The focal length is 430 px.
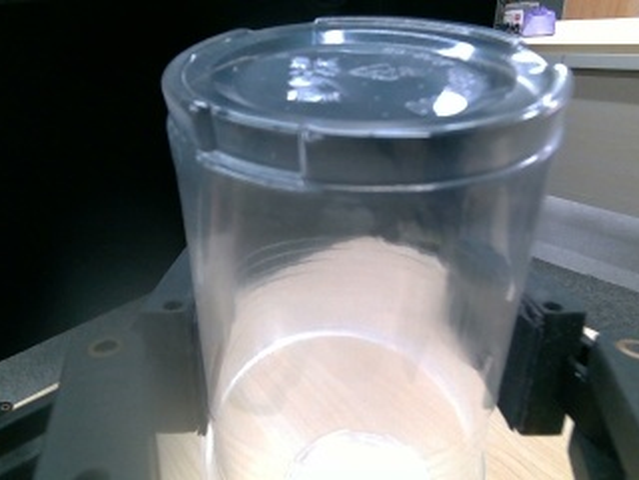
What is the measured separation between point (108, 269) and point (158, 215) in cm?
18.2

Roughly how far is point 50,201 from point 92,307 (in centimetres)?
27.3

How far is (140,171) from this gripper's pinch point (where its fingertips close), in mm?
1060

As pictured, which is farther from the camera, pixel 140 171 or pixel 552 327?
pixel 140 171

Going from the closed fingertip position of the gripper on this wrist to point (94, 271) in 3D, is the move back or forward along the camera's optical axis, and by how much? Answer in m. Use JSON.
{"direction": "forward", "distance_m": 0.920}

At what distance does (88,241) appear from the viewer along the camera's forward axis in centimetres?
101.4

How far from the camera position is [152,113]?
103.7 centimetres

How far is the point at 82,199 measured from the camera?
990 millimetres

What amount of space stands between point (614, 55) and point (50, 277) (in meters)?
1.674

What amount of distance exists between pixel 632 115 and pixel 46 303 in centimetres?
171.5

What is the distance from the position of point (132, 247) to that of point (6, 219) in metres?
0.275

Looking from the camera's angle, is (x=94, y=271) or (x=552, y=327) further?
(x=94, y=271)

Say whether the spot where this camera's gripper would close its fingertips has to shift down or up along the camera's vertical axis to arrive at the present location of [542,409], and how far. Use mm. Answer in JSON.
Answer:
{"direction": "down", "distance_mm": 23}

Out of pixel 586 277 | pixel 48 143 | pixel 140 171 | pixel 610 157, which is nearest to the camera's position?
pixel 48 143

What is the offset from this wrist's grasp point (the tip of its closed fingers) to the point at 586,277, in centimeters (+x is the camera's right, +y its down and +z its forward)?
(102.1, 13.4, 159.1)

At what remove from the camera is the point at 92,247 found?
40.26 inches

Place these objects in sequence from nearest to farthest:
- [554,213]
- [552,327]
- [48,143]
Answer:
1. [552,327]
2. [48,143]
3. [554,213]

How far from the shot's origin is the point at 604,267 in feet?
5.588

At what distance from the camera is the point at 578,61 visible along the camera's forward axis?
4.625 feet

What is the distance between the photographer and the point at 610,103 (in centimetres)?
138.4

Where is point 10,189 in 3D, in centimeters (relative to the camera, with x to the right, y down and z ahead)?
(-66.2, -11.0, 89.7)

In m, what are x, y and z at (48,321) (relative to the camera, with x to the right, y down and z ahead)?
(-0.640, 0.191, 0.992)

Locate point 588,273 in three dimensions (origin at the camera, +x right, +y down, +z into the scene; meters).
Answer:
(1.051, 0.129, 1.733)

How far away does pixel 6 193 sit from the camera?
895mm

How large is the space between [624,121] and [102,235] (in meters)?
1.552

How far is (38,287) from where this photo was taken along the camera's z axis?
0.964m
